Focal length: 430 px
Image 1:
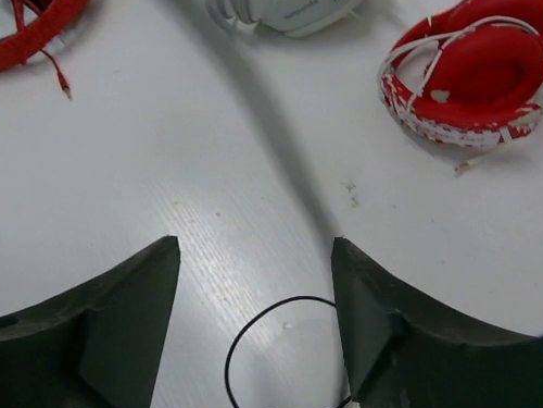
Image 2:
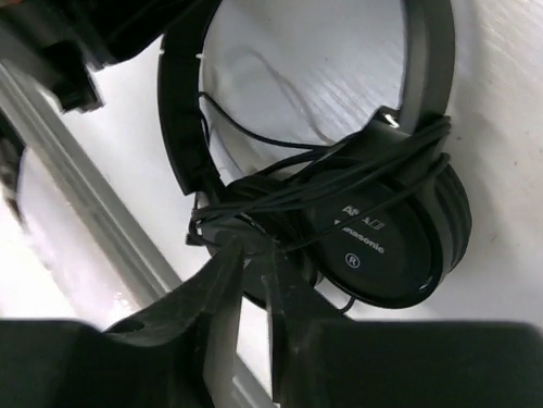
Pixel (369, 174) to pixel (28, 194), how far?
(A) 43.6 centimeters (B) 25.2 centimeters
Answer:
A
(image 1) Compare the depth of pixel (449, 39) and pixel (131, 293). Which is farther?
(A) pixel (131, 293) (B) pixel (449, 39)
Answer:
B
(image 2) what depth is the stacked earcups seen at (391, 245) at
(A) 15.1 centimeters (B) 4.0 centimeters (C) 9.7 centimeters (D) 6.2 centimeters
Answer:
A
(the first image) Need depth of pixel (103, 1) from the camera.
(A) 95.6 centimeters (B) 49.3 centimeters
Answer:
B
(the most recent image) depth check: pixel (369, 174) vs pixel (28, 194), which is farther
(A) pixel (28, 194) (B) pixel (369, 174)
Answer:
A
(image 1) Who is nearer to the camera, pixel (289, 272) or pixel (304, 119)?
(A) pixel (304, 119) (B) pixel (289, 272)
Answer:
B
